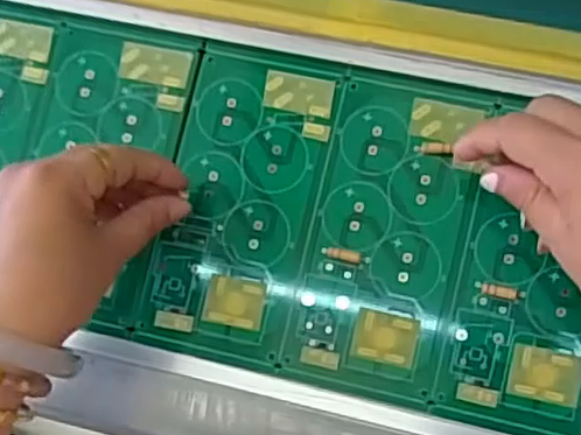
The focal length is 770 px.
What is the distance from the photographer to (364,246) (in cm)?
39.1

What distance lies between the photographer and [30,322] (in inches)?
13.31

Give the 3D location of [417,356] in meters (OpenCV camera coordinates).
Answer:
(0.063, 0.069, 0.376)

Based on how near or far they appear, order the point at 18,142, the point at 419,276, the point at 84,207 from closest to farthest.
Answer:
the point at 84,207
the point at 419,276
the point at 18,142

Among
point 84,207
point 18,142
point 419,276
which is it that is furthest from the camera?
point 18,142

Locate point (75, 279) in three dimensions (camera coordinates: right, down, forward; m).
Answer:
(-0.093, 0.028, 0.347)

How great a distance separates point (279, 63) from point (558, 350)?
0.678ft

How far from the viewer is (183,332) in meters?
0.40

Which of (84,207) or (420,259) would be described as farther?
(420,259)

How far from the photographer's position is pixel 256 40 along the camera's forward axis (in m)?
0.42

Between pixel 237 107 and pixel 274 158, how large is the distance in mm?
35

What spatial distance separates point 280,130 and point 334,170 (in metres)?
0.04

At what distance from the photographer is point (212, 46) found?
16.87 inches

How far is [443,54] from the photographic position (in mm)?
394

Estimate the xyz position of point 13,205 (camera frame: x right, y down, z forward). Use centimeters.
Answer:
(-11.5, -0.4, 34.1)

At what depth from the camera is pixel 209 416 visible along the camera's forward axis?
0.38m

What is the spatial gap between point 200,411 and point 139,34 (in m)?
0.21

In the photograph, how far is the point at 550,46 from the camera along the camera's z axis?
0.38 m

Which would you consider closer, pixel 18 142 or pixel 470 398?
pixel 470 398

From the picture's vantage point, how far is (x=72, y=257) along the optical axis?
1.131ft

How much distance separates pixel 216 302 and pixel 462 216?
0.13 meters
